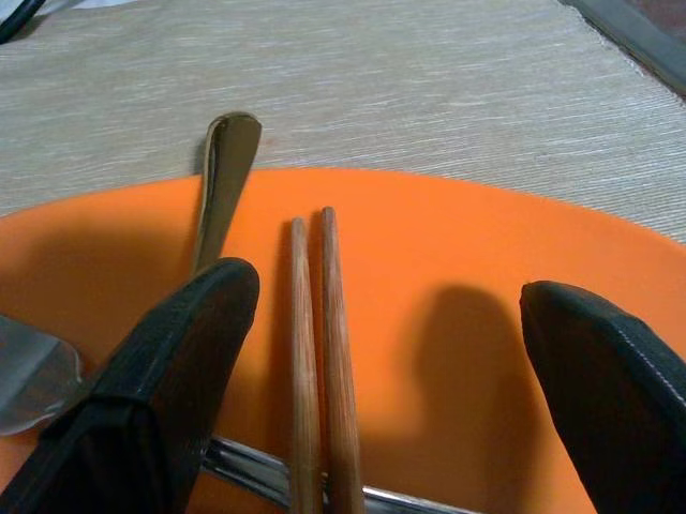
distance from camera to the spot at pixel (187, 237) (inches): 5.3
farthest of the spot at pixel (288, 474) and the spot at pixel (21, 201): spot at pixel (21, 201)
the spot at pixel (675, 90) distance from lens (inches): 7.5
